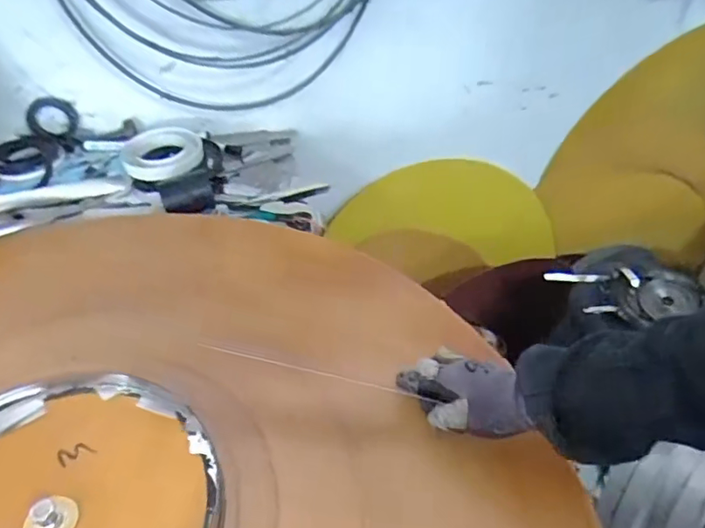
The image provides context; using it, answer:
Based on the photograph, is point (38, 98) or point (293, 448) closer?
point (293, 448)

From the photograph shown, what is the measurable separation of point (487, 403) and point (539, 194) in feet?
3.514

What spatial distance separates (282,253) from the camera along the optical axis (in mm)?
698

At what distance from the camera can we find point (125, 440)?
1.697 feet

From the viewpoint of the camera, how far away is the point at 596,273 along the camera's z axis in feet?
3.551

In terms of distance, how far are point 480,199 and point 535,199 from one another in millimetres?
165

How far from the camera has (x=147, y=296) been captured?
2.175 ft

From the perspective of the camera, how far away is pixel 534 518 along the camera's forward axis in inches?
18.26

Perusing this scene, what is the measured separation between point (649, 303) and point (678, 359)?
0.582 m

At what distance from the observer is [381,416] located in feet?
1.896

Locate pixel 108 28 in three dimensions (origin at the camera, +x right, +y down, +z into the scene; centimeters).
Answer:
(-38.9, -37.7, 86.2)

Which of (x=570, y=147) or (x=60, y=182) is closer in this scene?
(x=60, y=182)

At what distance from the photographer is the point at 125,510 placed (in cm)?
47.3

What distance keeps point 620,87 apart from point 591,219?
1.298ft

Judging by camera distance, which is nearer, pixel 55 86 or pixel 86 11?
pixel 86 11

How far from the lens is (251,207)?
0.871 m

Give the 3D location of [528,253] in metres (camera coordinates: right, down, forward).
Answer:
(0.517, -0.031, 1.610)

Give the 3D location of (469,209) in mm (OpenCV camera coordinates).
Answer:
(306, -142, 1432)

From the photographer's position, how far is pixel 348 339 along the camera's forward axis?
65.9cm

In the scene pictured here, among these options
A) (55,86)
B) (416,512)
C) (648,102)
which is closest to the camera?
(416,512)

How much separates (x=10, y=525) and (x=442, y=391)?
396mm

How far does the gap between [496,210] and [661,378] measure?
1054 millimetres

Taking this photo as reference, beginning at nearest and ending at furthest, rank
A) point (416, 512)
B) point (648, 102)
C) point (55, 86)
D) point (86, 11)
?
point (416, 512), point (86, 11), point (55, 86), point (648, 102)
